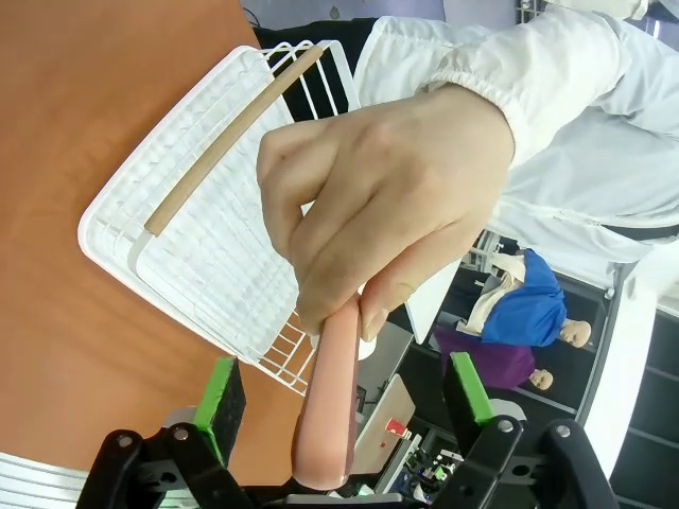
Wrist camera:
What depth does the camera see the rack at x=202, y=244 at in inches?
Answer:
Approximately 19.0 in.
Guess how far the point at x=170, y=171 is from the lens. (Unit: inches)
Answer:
Roughly 15.7 in from the viewpoint.
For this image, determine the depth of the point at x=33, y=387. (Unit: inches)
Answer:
That's 12.2 in.
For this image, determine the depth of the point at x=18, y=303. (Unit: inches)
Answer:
It's roughly 11.1 in from the lens.
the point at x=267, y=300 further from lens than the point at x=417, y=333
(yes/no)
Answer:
No.
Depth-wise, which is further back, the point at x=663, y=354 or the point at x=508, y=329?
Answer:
The point at x=663, y=354, it's more distant.
